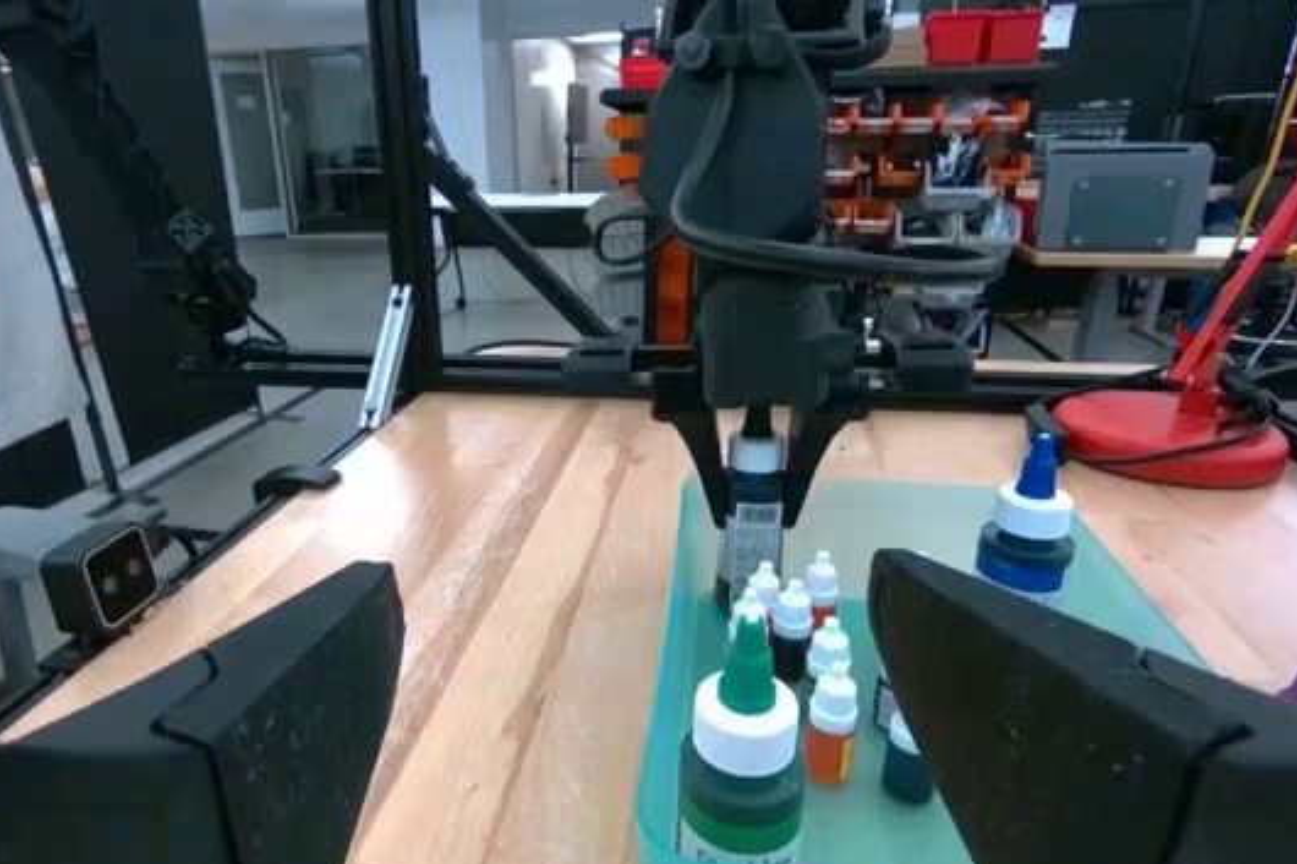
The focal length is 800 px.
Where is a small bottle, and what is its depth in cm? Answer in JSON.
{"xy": [835, 701], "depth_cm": 29.2}
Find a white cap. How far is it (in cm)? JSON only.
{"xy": [830, 640], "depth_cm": 32.2}
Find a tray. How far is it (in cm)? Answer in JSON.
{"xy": [872, 840], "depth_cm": 28.0}
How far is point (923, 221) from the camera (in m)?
1.986
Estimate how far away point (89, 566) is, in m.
0.390
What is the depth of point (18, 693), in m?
0.368
